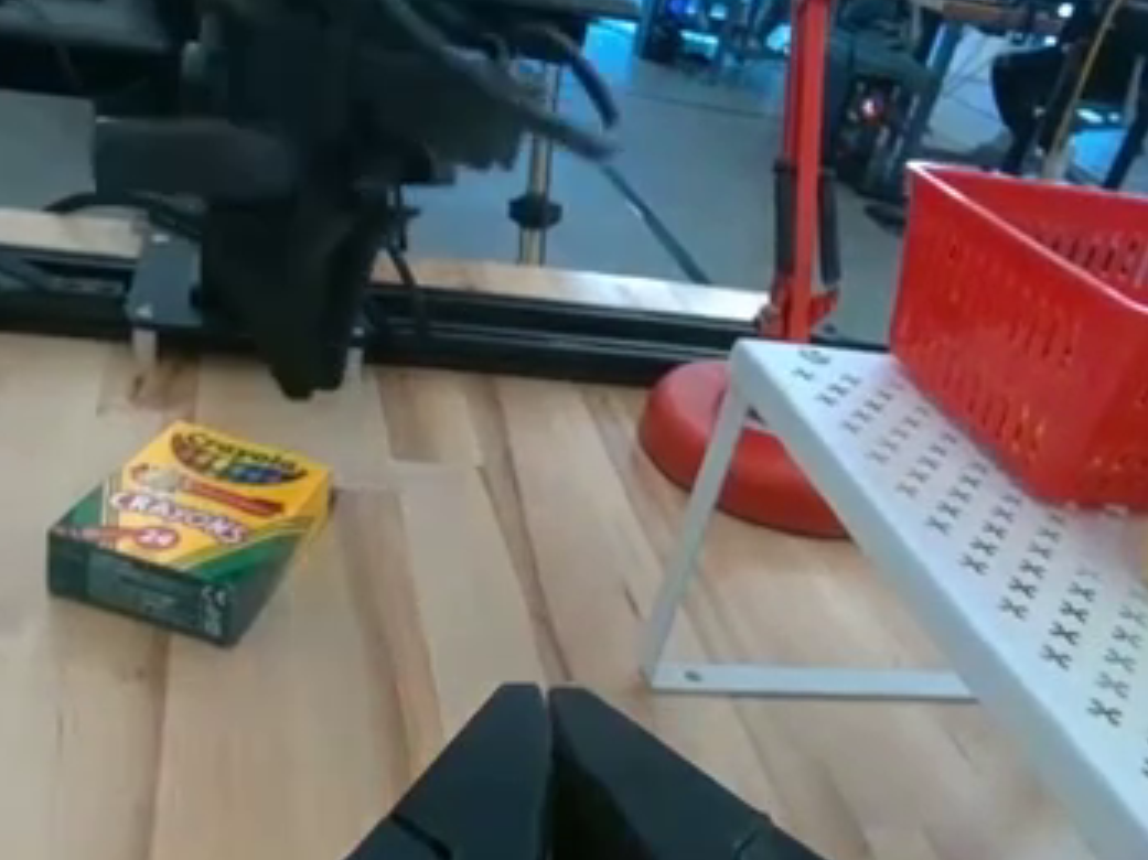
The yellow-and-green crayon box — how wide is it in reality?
7.9cm
